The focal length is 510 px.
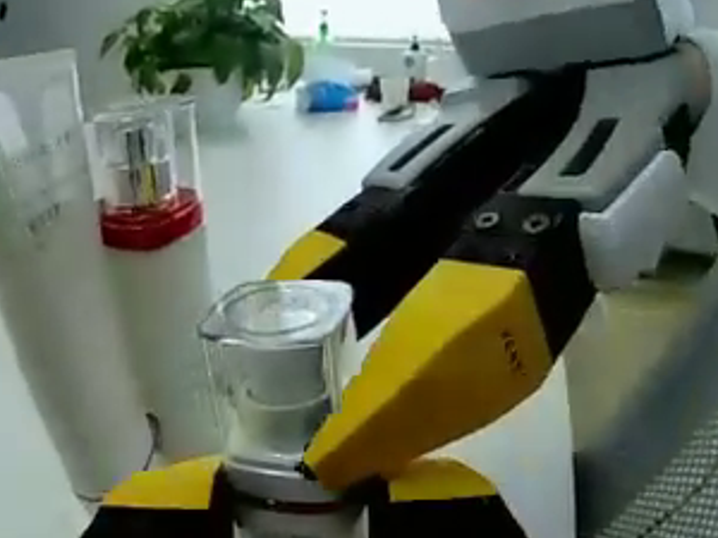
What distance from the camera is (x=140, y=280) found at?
162 millimetres

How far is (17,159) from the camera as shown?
10.6 cm

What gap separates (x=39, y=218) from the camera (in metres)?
0.115

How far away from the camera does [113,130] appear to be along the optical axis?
0.481ft

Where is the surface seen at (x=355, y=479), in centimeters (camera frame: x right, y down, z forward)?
(0.0, 3.9, 8.8)

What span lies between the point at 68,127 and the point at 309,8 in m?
2.421

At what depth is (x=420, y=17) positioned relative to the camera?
2.151m

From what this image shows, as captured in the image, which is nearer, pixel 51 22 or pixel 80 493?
pixel 80 493

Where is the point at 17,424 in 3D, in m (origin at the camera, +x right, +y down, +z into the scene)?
(-0.185, 0.092, 0.227)

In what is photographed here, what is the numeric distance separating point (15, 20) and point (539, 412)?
3.615 m

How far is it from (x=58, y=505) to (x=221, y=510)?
0.158 metres

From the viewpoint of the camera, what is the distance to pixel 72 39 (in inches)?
96.68

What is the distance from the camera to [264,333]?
0.293 feet

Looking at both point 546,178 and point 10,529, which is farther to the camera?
point 10,529

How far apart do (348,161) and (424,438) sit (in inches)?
27.13

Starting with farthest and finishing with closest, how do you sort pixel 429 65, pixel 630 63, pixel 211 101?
1. pixel 429 65
2. pixel 211 101
3. pixel 630 63

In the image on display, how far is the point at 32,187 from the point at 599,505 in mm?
268

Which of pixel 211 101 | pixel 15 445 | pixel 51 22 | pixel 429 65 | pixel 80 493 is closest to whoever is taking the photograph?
pixel 80 493

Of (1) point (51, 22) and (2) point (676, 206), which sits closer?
(2) point (676, 206)

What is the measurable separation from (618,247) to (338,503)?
0.073 m

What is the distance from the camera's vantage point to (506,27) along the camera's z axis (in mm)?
137

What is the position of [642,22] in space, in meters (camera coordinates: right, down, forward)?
(0.077, -0.061, 0.107)

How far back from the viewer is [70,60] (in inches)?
5.10
